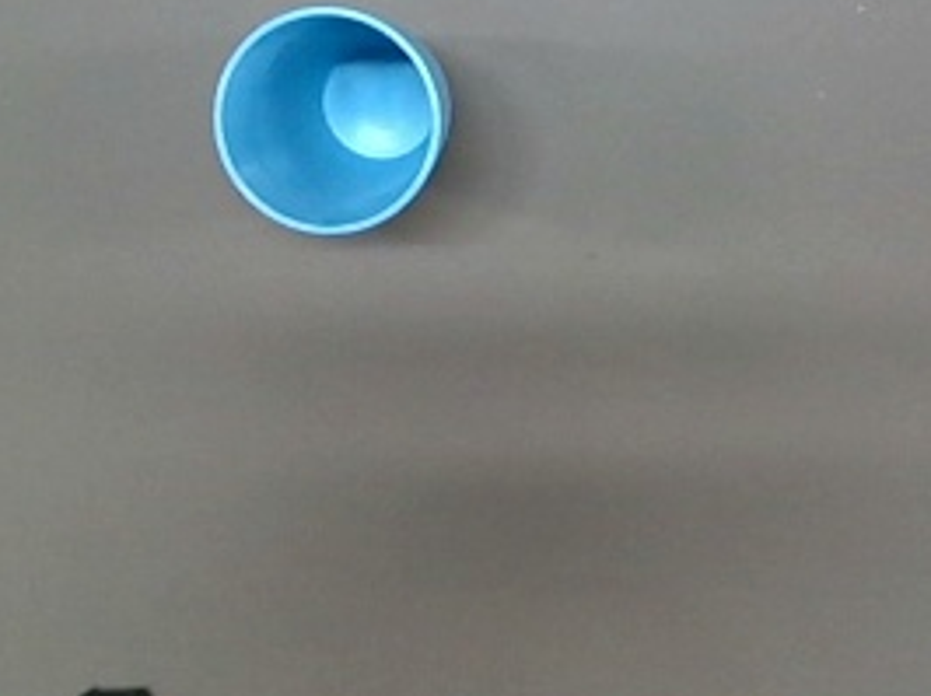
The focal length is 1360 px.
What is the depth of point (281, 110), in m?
0.546
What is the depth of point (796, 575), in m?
0.612
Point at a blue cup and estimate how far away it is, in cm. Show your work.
Pixel: (330, 99)
Opposite edges: (332, 8), (332, 232)
Size in the image = 232 − 8 = 224 px
Physical size ≈ 8.8 cm
Depth = focal length × physical size / size in the image = 1360 × 8.8 / 224 = 53.4 cm
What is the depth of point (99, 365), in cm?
58.8
